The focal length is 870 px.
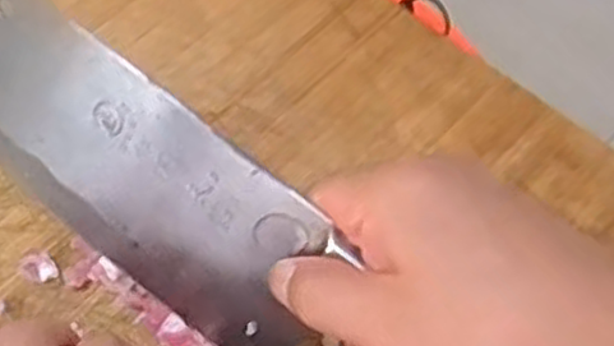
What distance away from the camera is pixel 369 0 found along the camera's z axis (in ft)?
1.610

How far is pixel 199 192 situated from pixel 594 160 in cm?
21.2

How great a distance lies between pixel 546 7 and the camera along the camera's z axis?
112.8 cm

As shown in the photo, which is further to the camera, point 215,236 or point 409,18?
point 409,18

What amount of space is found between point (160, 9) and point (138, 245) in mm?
168

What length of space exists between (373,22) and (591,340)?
267 millimetres

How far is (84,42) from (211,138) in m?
0.061

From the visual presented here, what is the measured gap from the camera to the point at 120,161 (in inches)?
13.63

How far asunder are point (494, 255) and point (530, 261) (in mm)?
10

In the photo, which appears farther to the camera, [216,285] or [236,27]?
[236,27]

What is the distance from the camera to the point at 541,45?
45.57 inches

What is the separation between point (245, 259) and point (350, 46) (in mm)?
179

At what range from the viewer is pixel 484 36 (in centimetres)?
122.0

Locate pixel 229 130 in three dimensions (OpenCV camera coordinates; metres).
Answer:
(-0.039, -0.021, 0.437)

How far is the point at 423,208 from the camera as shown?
27.4 centimetres

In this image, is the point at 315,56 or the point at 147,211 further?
the point at 315,56

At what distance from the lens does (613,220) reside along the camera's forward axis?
0.425 metres

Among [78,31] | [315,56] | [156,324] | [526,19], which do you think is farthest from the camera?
[526,19]

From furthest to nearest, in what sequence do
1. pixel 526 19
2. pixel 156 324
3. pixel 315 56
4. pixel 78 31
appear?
pixel 526 19, pixel 315 56, pixel 156 324, pixel 78 31

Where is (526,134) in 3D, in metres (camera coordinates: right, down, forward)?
(0.109, -0.019, 0.449)

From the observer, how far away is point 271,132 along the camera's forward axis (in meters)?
0.440

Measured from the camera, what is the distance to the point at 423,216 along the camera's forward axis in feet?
0.896

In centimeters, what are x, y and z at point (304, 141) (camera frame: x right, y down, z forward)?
(-0.2, -1.6, 43.9)
